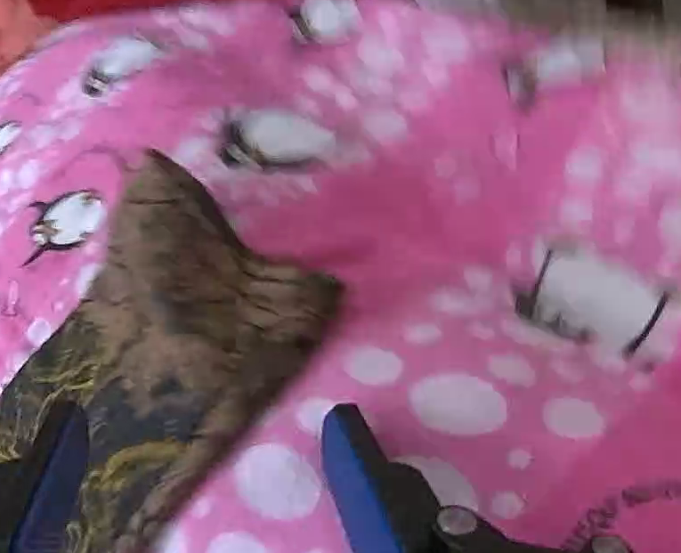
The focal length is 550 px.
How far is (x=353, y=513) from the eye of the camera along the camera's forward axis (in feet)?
0.313

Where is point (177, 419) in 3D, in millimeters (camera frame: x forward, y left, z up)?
(141, 43, -40)

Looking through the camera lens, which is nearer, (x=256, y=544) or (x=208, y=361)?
(x=256, y=544)

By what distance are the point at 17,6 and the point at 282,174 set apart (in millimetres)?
612

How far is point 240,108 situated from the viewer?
0.740 feet

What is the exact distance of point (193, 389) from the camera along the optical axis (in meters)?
0.143

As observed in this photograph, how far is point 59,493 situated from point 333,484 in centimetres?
5.5

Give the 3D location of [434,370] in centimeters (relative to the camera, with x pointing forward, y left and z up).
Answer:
(12.9, -2.3, -2.2)

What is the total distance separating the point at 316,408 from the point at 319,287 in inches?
1.34

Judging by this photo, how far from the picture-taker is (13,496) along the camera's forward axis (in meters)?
0.072

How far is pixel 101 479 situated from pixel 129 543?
0.025m

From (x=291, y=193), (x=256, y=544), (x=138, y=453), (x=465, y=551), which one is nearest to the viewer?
(x=465, y=551)

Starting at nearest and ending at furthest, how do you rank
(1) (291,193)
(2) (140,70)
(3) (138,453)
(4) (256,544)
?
(4) (256,544)
(3) (138,453)
(1) (291,193)
(2) (140,70)

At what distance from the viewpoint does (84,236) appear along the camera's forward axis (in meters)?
0.215

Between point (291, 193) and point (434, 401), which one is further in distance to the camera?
point (291, 193)

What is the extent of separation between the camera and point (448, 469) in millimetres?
113

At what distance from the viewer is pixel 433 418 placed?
0.121 meters

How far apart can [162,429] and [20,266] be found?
143mm

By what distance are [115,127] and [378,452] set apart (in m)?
0.210

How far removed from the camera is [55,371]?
185mm

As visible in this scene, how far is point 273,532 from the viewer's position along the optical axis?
11.7 cm

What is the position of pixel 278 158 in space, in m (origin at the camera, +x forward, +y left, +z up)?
(0.202, 0.023, 0.045)

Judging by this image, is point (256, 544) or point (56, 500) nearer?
point (56, 500)
